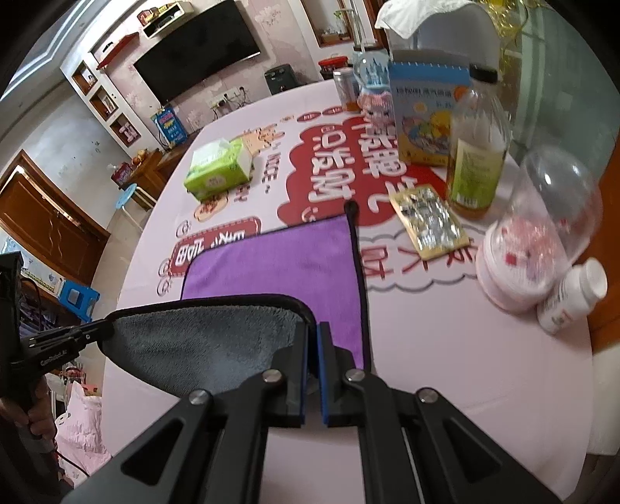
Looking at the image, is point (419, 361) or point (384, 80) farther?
point (384, 80)

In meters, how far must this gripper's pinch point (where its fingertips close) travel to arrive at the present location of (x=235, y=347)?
0.058

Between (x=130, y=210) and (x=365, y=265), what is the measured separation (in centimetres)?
327.9

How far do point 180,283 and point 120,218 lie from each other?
3.480 meters

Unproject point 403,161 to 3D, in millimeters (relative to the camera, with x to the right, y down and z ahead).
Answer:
(157, -178, 354)

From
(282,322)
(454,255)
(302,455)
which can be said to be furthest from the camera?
(454,255)

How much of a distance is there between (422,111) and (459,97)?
6.2 cm

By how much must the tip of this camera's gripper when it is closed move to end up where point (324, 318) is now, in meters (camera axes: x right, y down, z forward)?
(0.014, 0.024, 0.141)

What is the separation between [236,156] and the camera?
42.2 cm

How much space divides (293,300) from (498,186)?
0.377 metres

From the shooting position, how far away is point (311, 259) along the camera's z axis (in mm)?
313

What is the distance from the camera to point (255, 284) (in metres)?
0.322

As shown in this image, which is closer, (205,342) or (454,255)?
(205,342)

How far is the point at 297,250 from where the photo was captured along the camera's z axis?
328 millimetres

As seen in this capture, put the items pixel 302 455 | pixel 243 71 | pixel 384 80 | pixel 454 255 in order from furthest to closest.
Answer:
pixel 243 71 → pixel 384 80 → pixel 454 255 → pixel 302 455

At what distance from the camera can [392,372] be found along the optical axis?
22.2cm

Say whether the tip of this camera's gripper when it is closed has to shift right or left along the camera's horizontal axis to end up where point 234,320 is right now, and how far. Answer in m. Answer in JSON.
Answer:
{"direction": "left", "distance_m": 0.052}

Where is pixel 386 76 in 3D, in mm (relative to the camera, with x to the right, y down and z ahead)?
(160, -405, 364)

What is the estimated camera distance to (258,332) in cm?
14.1

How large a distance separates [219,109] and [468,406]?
254.7cm

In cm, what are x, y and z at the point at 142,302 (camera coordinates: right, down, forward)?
(-35.1, 7.5, 39.8)

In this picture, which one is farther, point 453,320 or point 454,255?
point 454,255

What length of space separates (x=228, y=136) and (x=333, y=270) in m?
0.611

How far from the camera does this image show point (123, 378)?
1.069 feet

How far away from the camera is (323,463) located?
19.1cm

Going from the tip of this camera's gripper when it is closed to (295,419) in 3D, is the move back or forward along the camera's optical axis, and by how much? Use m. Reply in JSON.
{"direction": "back", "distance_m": 0.066}

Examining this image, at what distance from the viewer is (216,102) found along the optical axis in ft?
5.687
